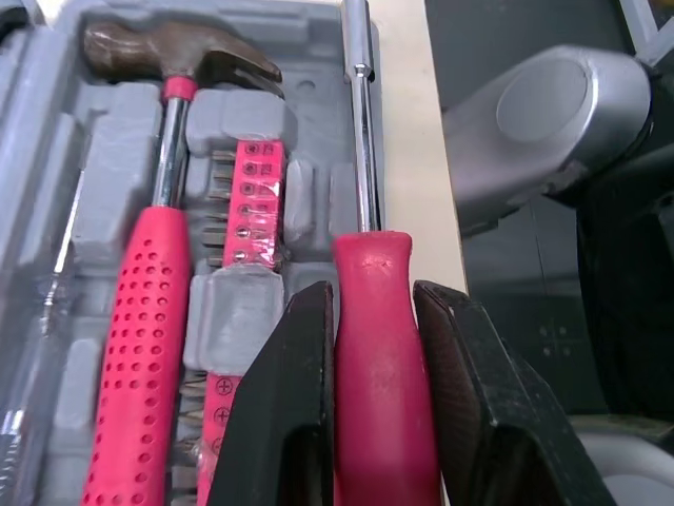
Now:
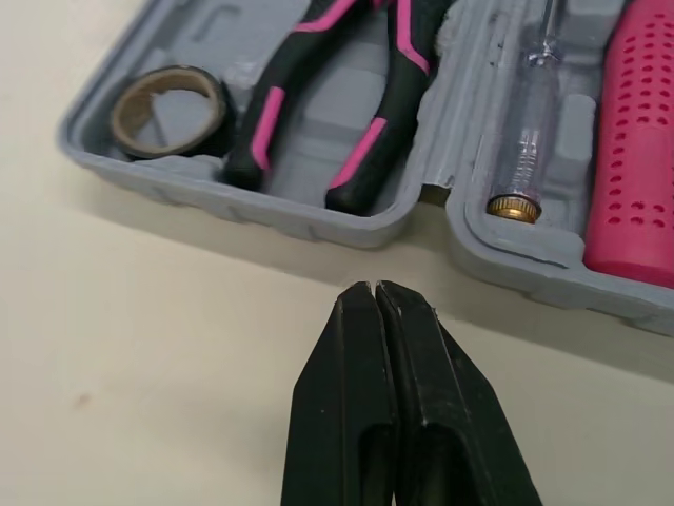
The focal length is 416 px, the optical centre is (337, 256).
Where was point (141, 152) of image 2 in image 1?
out of view
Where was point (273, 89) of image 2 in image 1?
out of view
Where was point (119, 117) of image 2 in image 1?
out of view
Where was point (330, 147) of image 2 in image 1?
out of view
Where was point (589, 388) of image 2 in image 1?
out of view
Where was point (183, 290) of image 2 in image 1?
out of view
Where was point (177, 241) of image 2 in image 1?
out of view
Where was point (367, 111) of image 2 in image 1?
out of view
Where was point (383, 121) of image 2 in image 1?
out of view
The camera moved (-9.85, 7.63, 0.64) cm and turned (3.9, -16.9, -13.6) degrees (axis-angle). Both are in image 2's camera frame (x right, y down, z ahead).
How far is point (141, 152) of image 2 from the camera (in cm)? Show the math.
In image 1: out of view, so can't triangulate
Depth ≈ 13.1 cm
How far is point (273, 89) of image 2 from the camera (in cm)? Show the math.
In image 1: out of view, so can't triangulate
Depth ≈ 12.8 cm
